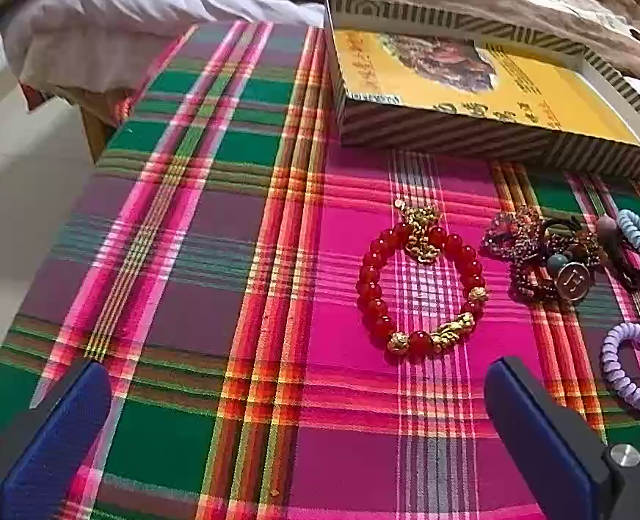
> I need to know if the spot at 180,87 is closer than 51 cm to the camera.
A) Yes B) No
A) Yes
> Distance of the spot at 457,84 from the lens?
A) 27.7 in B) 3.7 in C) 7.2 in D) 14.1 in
D) 14.1 in
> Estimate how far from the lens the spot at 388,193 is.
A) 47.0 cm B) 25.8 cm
B) 25.8 cm
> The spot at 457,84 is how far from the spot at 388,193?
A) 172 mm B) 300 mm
A) 172 mm
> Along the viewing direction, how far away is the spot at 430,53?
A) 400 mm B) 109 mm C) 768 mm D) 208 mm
A) 400 mm
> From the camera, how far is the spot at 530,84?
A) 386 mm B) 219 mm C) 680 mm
A) 386 mm
